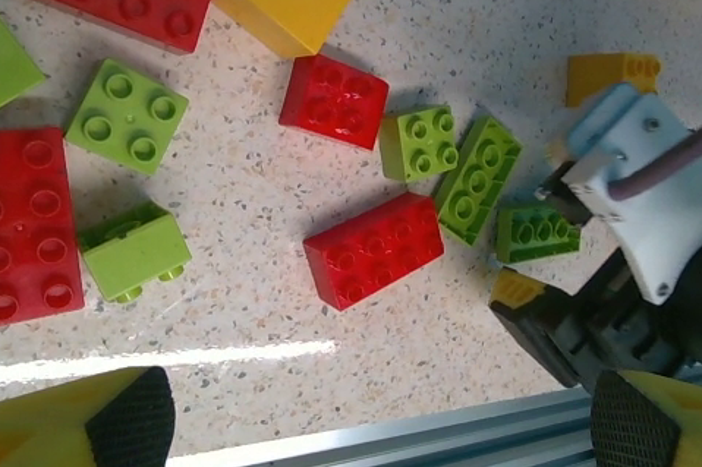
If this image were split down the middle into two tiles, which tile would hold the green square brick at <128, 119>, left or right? left
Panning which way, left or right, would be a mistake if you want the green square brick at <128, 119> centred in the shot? right
